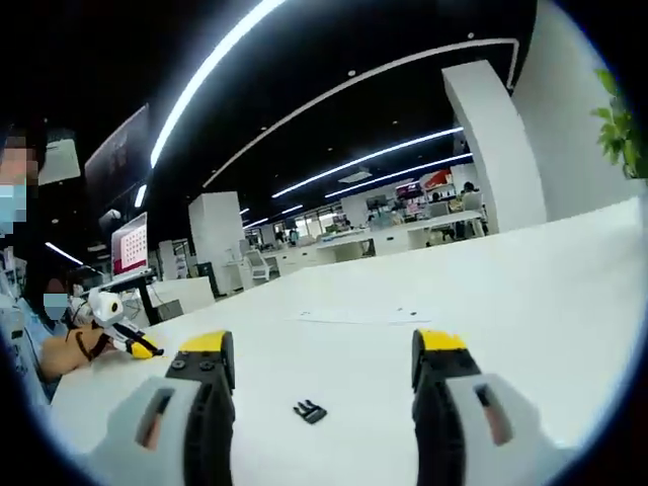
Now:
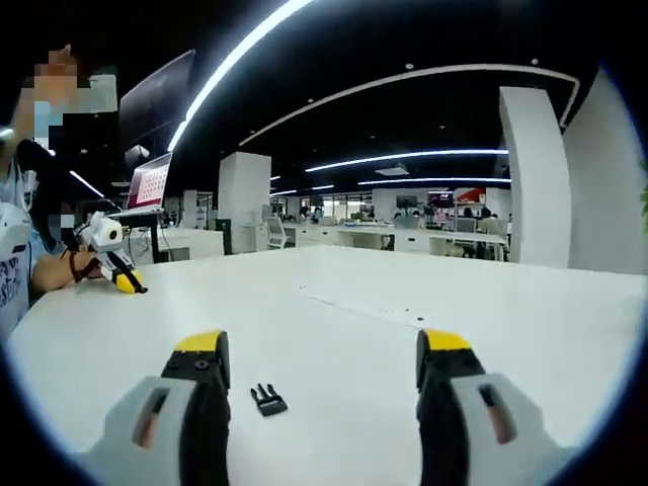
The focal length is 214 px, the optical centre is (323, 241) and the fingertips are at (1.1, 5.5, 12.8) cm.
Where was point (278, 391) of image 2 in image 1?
[315, 403]
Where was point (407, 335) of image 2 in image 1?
[404, 333]
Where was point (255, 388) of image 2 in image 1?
[297, 406]
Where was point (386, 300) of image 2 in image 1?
[378, 305]
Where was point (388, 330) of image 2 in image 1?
[385, 332]
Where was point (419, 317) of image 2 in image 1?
[412, 312]
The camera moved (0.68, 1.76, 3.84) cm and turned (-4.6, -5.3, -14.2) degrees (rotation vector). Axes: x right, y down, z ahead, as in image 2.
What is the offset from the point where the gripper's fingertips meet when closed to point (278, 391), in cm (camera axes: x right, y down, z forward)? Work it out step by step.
Match in image 1: (315, 403)
Lens distortion: too large to triangulate
Estimated depth ≈ 13.6 cm
Right of the camera ≈ -3.6 cm
Down from the camera ≈ 11.8 cm
Offset = (right, down, depth) - fingertips = (-3.6, 11.8, 13.6) - (1.1, 5.5, 12.8) = (-4.7, 6.3, 0.8) cm
Between the fingers? no
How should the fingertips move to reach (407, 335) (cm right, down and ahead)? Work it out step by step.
Match in image 1: (404, 333)
Lens distortion: too large to triangulate
Estimated depth ≈ 21.9 cm
Right of the camera ≈ 9.8 cm
Down from the camera ≈ 11.0 cm
Offset = (right, down, depth) - fingertips = (9.8, 11.0, 21.9) - (1.1, 5.5, 12.8) = (8.7, 5.5, 9.1) cm
Between the fingers? no
